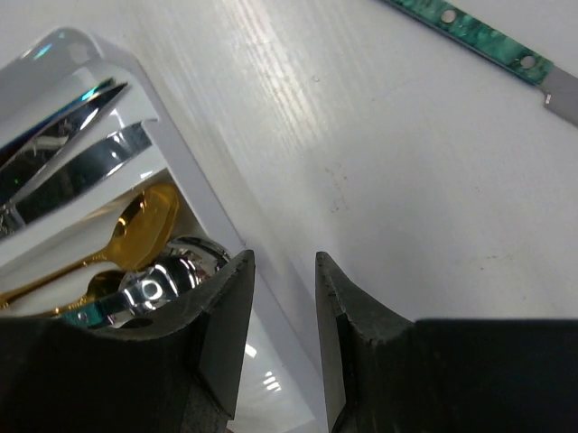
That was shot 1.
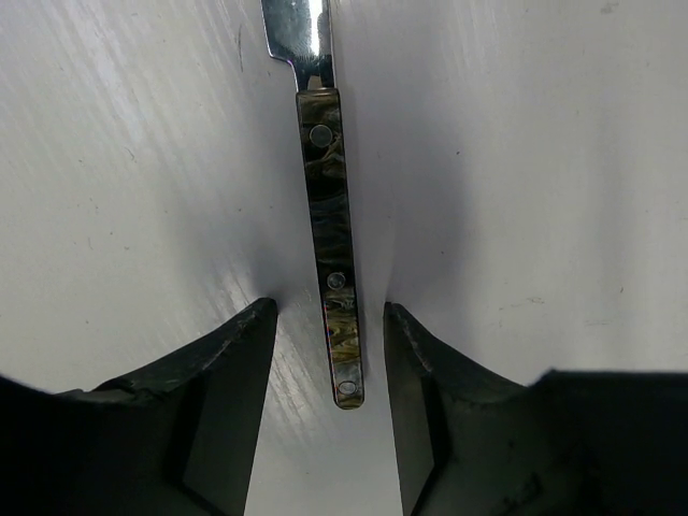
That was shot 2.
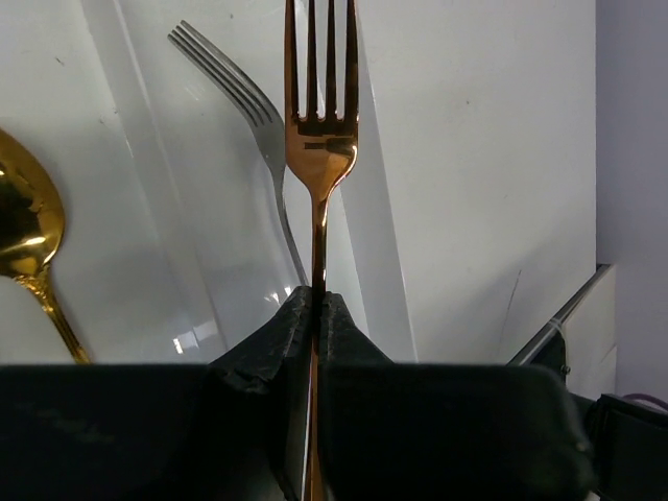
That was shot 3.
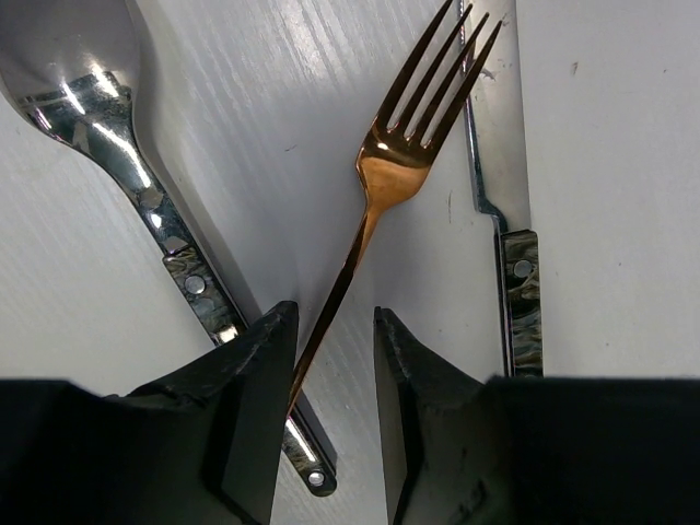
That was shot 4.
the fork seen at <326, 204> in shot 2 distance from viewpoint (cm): 12.7
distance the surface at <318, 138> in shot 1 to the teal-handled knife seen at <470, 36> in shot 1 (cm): 9.1
